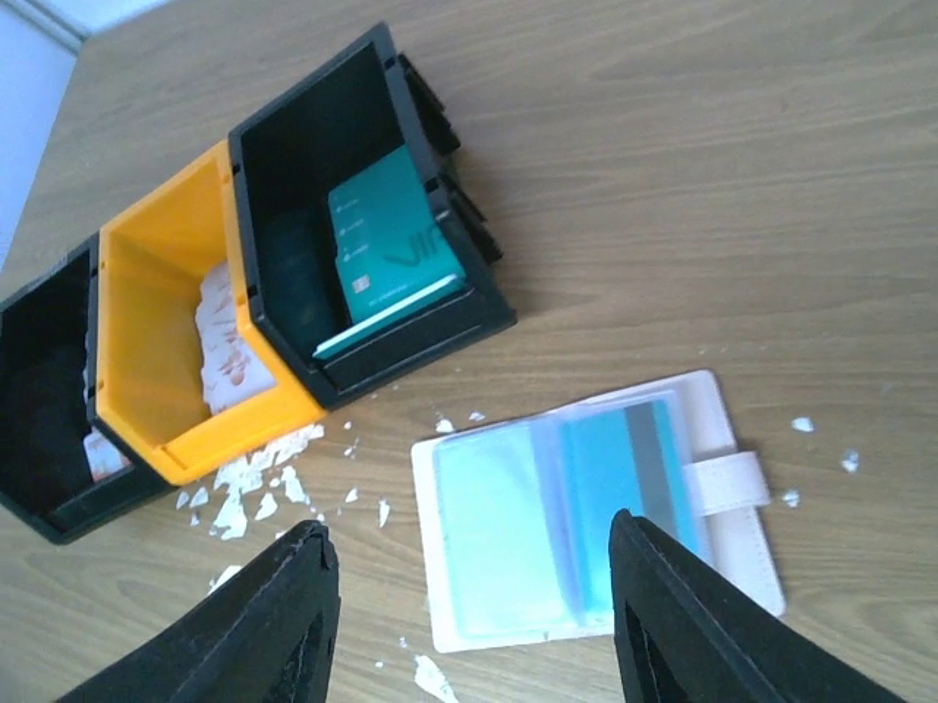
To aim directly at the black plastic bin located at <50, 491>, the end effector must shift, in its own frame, down.
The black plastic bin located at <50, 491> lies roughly 431 mm from the fingertips.
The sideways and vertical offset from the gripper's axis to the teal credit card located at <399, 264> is 44 mm left and 33 mm down.
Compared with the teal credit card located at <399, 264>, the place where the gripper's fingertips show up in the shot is lower.
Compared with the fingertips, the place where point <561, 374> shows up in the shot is higher.
